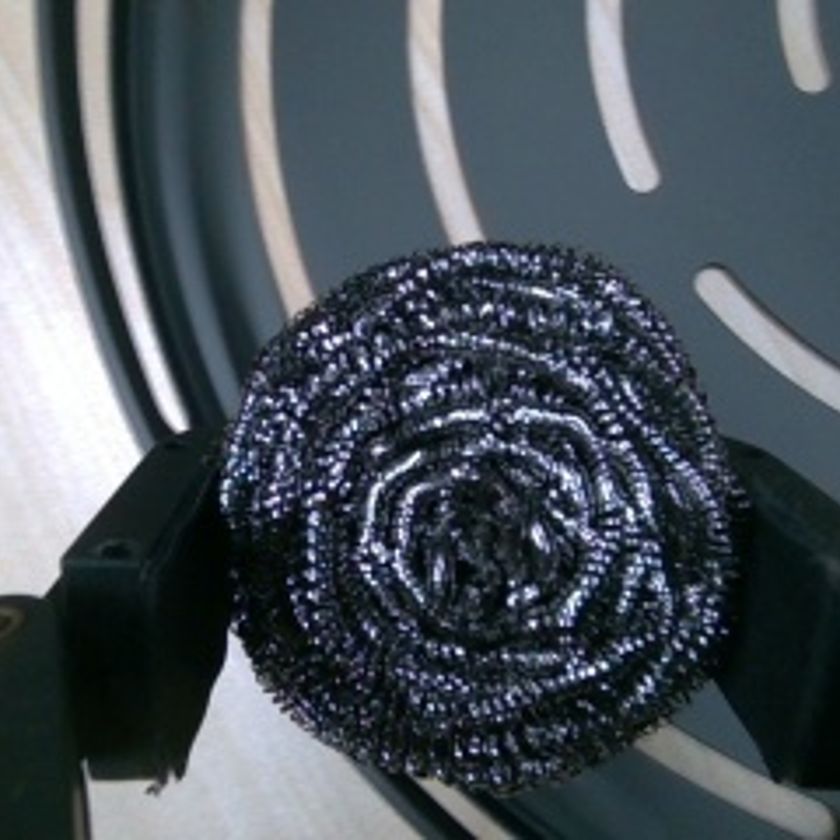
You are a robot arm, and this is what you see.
Input: How far away does the round steel scrubber sit from the point where this was shot? Give it in centimeters.
Output: Its depth is about 6.5 centimetres.
Input: how wide the round steel scrubber is? Give it in centimeters.
Output: 4.7 centimetres or so.
